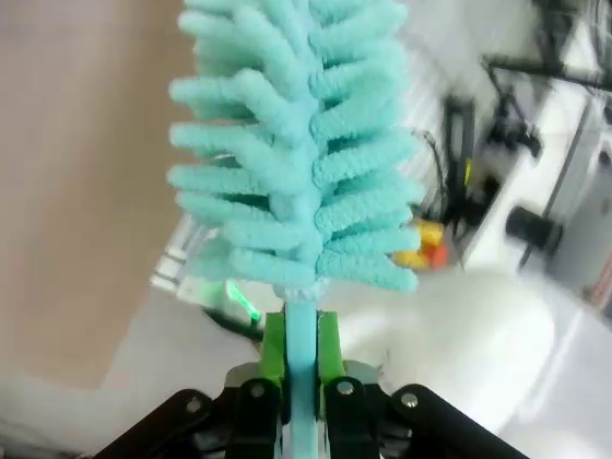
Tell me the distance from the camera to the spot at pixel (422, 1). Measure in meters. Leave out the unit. 0.585
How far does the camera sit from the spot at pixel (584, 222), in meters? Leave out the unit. 0.815
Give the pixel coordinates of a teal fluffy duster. (294, 133)
